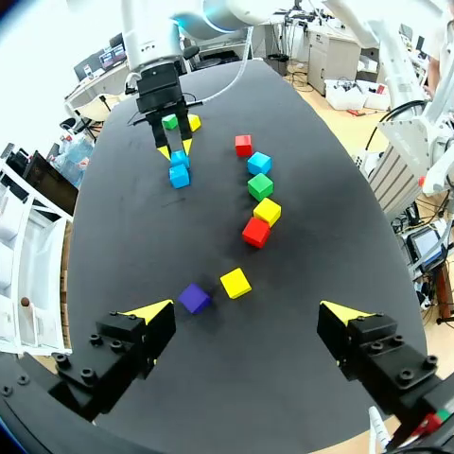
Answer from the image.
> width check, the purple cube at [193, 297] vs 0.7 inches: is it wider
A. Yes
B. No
A. Yes
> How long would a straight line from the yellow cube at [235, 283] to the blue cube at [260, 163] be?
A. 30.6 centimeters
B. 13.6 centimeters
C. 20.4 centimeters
C. 20.4 centimeters
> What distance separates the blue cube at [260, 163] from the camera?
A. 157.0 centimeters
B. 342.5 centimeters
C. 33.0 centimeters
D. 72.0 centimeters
C. 33.0 centimeters
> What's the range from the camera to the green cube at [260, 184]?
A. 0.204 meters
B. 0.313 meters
B. 0.313 meters
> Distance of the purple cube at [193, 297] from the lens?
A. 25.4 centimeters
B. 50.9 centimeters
A. 25.4 centimeters
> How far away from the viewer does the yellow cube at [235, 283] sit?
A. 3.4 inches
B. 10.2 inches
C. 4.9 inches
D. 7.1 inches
B. 10.2 inches
